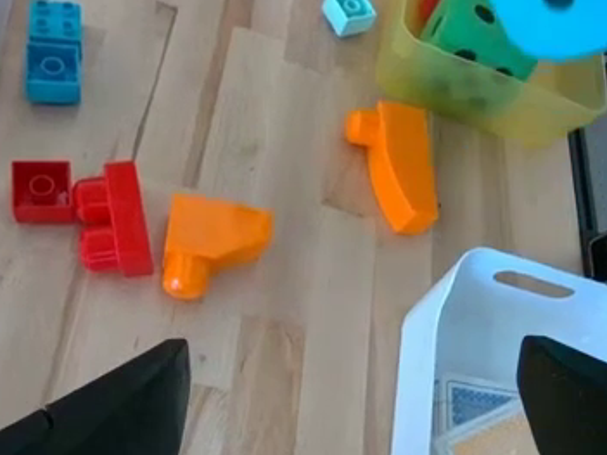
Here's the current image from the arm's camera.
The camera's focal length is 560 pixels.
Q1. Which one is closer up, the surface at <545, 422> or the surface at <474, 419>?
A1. the surface at <545, 422>

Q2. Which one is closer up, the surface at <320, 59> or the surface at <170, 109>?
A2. the surface at <170, 109>

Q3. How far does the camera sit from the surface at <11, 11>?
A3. roughly 39.9 cm

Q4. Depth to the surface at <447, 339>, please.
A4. roughly 37.3 cm

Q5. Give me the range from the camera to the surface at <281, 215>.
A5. roughly 39.2 cm

